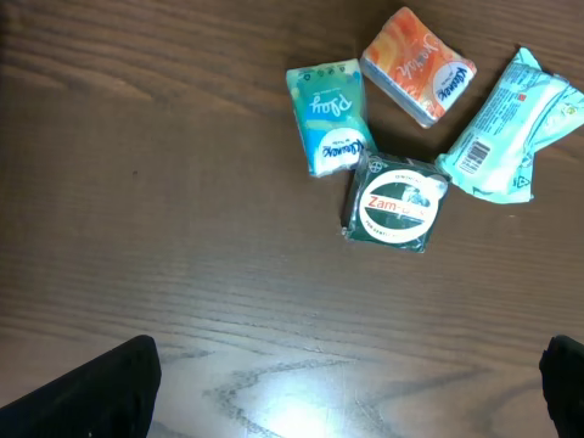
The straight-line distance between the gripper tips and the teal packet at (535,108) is 265 millimetres.
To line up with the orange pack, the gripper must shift right.
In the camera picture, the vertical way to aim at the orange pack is up.
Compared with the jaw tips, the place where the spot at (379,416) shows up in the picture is lower.
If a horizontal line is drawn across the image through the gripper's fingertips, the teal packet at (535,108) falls above it.
